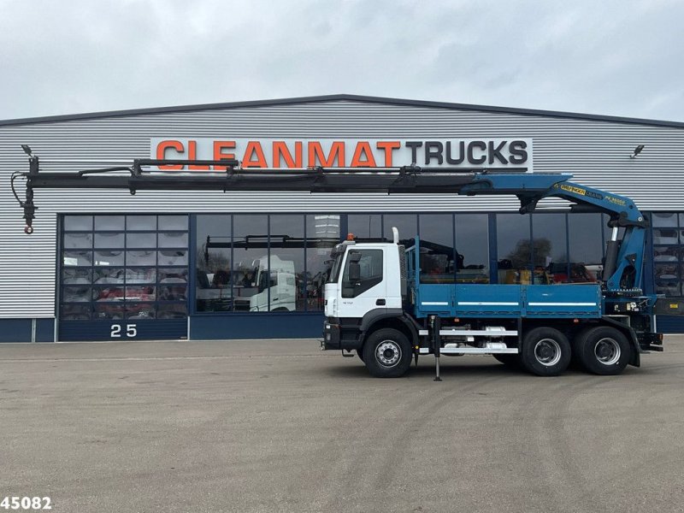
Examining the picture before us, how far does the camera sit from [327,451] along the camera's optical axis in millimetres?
6207

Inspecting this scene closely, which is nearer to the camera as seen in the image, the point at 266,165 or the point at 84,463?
the point at 84,463

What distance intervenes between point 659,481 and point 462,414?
296 cm

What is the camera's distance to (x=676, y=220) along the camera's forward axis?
20.6 meters

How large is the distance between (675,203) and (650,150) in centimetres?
209

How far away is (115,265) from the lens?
19891mm

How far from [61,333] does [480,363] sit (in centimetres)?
1422

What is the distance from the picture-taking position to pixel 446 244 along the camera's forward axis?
2000 centimetres

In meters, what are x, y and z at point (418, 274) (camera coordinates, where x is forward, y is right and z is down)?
(11.21, 1.49, 0.36)

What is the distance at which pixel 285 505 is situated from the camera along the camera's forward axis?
4699 millimetres

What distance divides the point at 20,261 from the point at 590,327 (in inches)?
702

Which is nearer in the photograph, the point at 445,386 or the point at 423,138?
the point at 445,386

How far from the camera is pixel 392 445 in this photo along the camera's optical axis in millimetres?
6422

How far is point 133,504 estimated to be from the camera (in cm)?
472

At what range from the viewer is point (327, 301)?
1139 cm

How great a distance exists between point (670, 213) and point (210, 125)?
54.4 ft

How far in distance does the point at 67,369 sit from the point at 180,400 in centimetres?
533

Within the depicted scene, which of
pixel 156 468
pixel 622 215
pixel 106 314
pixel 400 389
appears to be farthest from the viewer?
pixel 106 314

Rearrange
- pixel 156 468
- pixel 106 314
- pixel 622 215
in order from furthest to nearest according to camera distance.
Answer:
pixel 106 314 → pixel 622 215 → pixel 156 468

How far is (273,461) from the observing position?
587 centimetres

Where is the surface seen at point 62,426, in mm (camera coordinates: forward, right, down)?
(7469, -3614, 2197)

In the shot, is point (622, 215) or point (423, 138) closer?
point (622, 215)

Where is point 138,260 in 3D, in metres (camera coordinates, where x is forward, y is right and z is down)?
(19.92, -7.04, 0.13)
